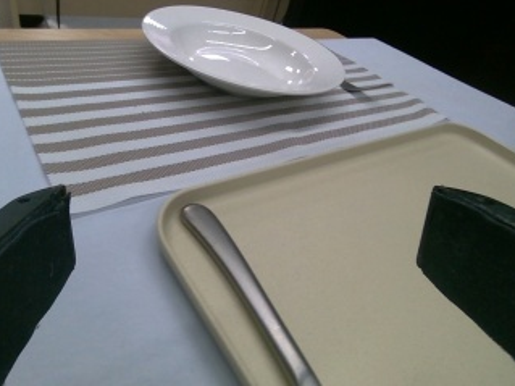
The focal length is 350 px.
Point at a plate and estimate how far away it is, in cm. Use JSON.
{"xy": [241, 52], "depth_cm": 41.8}
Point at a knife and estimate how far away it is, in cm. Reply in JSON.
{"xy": [246, 289], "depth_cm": 17.1}
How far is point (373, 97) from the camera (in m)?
0.419
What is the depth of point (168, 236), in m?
0.190
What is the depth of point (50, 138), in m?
0.242
